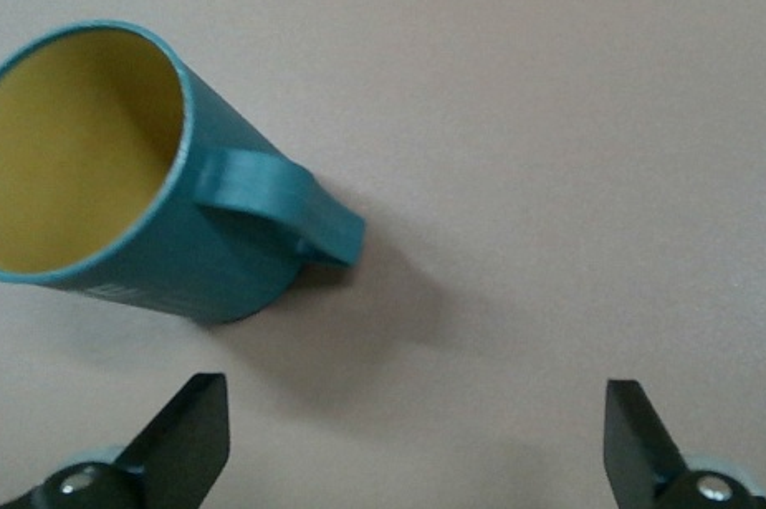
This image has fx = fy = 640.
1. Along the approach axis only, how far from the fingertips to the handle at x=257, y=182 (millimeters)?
19 mm
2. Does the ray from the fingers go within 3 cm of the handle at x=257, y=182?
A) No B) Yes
A)
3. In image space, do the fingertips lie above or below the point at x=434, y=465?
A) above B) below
A)
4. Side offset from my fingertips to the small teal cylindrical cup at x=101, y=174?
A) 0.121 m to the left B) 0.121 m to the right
A)
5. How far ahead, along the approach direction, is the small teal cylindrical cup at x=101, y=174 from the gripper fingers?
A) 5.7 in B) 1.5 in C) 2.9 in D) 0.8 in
C)
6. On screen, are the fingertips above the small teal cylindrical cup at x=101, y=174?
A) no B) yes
A)
